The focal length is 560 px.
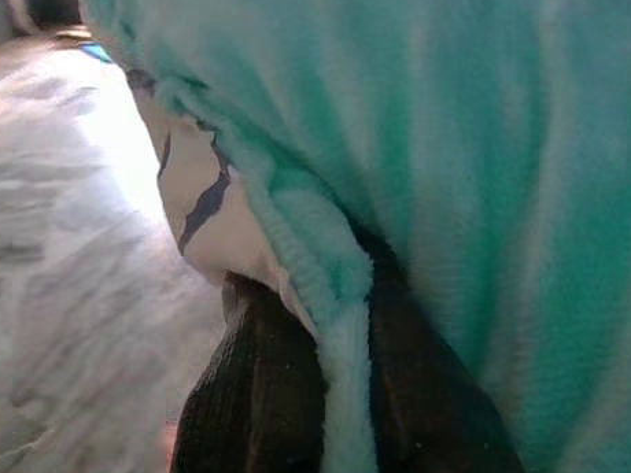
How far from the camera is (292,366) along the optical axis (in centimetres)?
6.3

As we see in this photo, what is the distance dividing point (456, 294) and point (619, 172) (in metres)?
0.031

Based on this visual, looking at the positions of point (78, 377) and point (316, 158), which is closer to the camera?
point (316, 158)

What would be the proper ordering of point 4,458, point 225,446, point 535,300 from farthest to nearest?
1. point 4,458
2. point 535,300
3. point 225,446

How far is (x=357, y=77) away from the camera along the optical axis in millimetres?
91

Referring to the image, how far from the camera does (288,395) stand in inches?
2.38

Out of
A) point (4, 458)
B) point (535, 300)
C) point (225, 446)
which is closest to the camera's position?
point (225, 446)

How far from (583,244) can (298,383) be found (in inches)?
1.81

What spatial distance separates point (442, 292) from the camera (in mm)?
81

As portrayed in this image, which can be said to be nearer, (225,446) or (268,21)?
(225,446)

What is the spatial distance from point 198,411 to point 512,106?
0.218 ft

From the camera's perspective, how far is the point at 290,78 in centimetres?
9.2

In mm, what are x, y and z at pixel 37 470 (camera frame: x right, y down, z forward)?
(-416, 352, 814)

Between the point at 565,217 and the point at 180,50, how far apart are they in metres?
0.073

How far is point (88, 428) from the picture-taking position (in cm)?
87.8

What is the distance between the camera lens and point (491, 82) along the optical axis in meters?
0.092

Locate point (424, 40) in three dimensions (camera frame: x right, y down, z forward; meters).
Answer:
(0.018, -0.032, 0.092)

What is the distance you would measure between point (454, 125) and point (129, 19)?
0.266 feet

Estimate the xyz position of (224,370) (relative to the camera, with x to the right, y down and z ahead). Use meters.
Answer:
(-0.010, 0.016, 0.064)

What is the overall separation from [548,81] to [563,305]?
0.038 meters

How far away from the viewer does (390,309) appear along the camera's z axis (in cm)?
6.8

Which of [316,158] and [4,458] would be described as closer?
[316,158]

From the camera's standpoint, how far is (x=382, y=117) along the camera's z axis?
0.088 m
